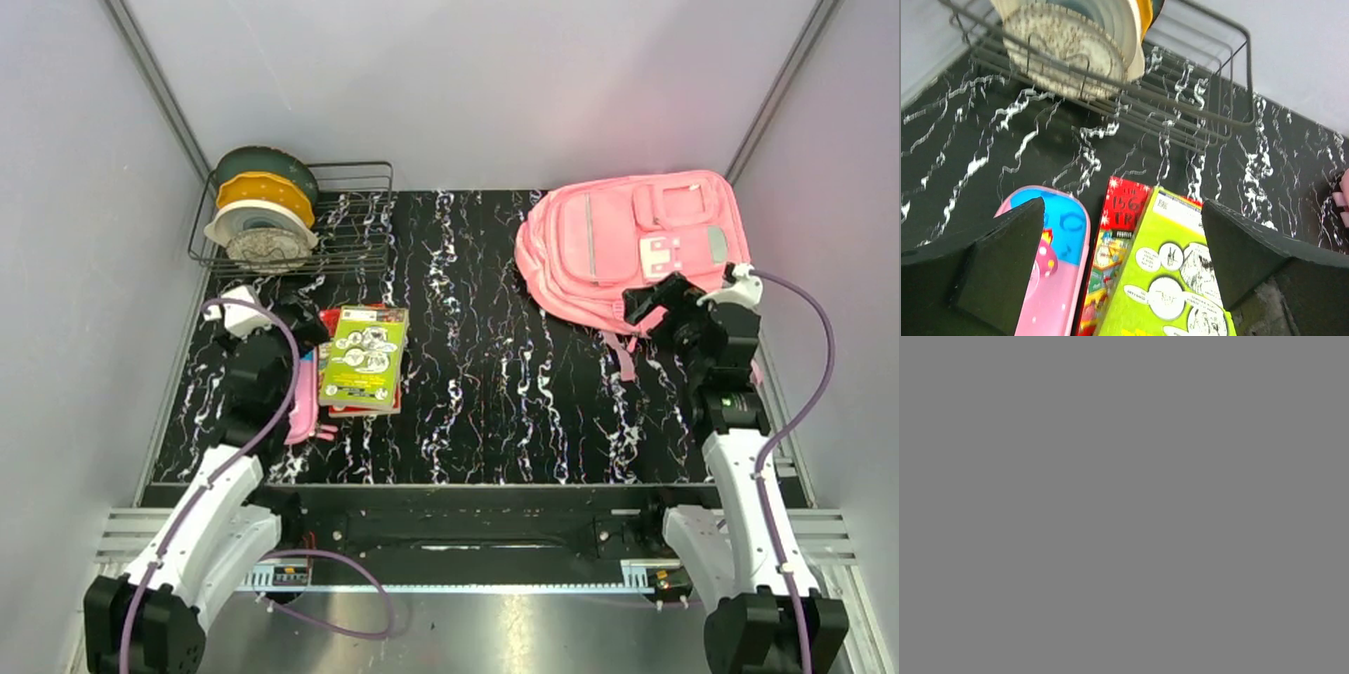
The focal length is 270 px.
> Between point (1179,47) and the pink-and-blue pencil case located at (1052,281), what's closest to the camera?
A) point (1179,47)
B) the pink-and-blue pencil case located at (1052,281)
B
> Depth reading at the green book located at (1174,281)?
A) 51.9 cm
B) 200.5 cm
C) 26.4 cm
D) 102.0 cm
C
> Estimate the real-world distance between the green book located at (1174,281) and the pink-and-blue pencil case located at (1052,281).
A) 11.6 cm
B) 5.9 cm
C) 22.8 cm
A
